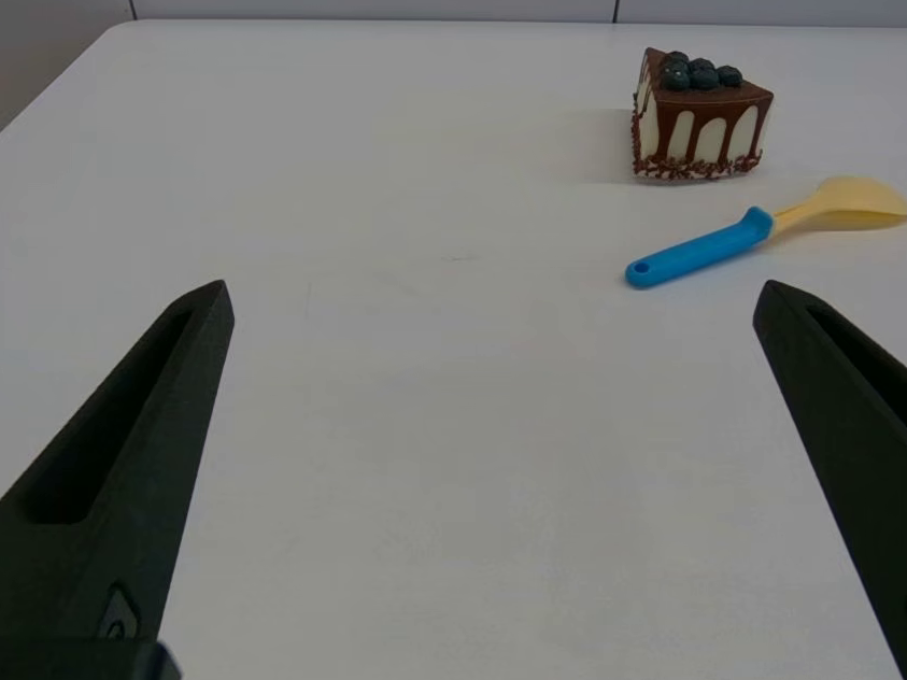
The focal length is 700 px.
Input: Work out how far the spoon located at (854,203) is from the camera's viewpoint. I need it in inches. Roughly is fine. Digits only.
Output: 14
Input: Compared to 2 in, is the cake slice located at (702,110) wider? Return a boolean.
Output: true
